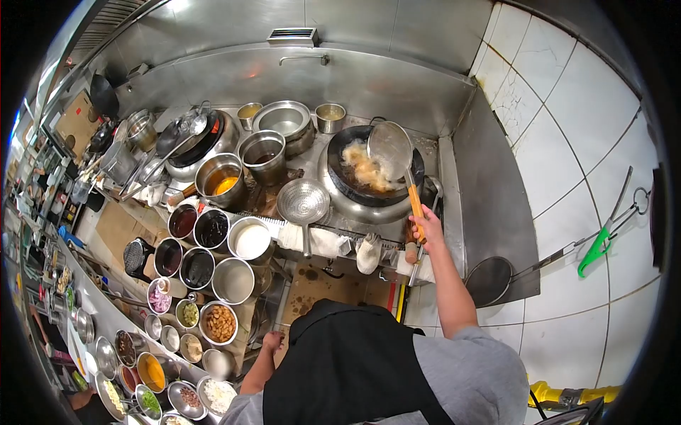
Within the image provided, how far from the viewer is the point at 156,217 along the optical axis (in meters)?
1.57

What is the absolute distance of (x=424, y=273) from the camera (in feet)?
2.67

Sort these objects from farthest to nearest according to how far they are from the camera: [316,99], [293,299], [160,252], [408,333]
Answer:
[293,299], [316,99], [160,252], [408,333]

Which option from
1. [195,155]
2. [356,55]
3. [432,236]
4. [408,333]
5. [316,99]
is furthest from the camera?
[316,99]

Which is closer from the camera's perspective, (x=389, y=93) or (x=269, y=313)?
(x=389, y=93)

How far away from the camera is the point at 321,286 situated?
1424mm

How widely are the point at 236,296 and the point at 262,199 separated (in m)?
0.47

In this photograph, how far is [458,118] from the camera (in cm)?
100.8

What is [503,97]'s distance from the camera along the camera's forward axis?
582mm

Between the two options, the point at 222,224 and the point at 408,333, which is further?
the point at 222,224

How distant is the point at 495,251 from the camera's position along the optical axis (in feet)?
2.01

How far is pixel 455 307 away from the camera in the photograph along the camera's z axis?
43.2 cm

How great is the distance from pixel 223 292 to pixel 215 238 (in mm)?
226

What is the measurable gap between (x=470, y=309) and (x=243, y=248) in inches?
31.16

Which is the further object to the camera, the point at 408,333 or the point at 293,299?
the point at 293,299

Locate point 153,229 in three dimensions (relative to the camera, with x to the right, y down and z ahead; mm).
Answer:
(-1688, 115, 1491)

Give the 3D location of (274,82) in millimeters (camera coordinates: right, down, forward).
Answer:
(-381, -843, 1128)

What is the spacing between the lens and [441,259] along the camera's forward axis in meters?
0.53

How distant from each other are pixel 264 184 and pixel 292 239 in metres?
0.35

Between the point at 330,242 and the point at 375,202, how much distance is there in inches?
9.79

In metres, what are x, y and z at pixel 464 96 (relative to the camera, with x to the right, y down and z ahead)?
(0.699, -0.654, 0.893)

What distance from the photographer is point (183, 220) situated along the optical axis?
815mm

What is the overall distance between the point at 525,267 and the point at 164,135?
5.649 feet
